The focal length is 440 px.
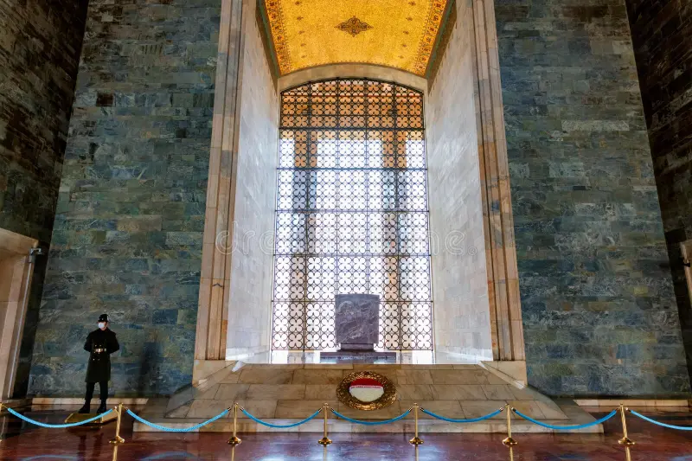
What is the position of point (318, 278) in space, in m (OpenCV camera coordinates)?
(-0.71, 1.27, 11.62)

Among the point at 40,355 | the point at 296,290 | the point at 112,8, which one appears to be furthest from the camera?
the point at 296,290

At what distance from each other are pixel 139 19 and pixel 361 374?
7421 mm

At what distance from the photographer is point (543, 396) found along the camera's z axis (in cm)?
620

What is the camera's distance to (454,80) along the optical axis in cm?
965

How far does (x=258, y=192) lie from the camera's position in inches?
384

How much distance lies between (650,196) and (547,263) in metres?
2.19

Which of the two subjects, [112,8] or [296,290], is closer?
[112,8]

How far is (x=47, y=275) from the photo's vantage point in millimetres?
7117

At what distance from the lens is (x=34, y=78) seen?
709 centimetres

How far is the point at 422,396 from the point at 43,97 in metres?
7.54

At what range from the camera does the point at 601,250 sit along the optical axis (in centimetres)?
729

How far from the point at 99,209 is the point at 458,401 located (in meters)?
6.34

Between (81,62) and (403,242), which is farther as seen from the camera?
(403,242)

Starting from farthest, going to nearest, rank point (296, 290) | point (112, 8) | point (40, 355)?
point (296, 290), point (112, 8), point (40, 355)

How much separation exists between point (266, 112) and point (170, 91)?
132 inches

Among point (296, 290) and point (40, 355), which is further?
point (296, 290)

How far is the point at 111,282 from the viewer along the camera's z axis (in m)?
7.09

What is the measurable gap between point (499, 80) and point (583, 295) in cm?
395

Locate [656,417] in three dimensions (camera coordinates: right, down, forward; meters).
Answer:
(4.22, 2.54, 6.04)

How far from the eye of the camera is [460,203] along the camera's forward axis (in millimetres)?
8969

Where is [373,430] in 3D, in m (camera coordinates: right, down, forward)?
(0.33, 2.39, 5.30)

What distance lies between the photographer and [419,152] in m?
12.6
